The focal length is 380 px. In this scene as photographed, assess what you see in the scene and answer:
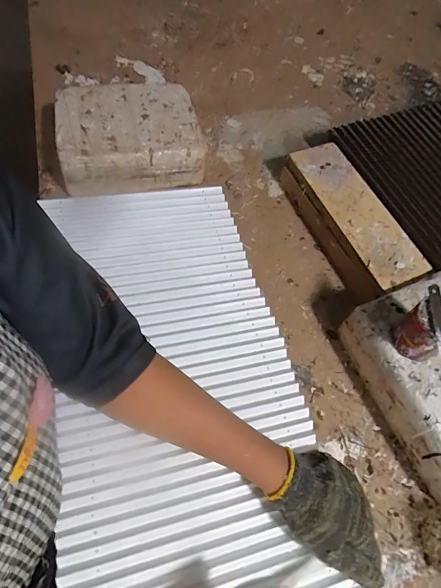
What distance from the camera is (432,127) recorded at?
70.3cm

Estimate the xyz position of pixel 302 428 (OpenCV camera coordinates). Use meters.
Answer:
(0.099, 0.162, 0.455)

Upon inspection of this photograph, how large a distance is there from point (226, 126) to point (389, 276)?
44.8 cm

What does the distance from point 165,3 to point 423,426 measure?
984 mm

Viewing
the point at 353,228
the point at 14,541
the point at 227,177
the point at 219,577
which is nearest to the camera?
the point at 14,541

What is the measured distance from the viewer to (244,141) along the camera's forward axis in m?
0.774

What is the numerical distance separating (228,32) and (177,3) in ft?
0.463

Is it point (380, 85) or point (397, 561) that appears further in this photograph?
point (380, 85)

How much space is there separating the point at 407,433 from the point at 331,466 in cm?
18.0

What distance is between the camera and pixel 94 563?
0.367 metres

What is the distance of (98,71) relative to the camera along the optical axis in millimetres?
785

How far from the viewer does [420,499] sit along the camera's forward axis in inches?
20.60

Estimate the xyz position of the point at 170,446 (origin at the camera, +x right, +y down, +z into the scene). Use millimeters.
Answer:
(-56, 172, 425)

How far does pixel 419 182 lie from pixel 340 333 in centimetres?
31.6

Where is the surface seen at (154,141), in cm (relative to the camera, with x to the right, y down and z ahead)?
(-10.9, -25.3, 62.7)

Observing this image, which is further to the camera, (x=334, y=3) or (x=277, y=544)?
(x=334, y=3)

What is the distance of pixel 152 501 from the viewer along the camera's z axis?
40.1 cm

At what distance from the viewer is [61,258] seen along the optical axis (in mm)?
323

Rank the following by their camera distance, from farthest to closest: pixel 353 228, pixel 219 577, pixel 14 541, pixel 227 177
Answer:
pixel 227 177 > pixel 353 228 > pixel 219 577 > pixel 14 541

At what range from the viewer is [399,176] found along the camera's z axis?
2.213 feet

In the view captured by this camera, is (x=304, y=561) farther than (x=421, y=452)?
No

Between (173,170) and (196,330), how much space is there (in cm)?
30.9

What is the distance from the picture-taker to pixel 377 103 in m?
0.794
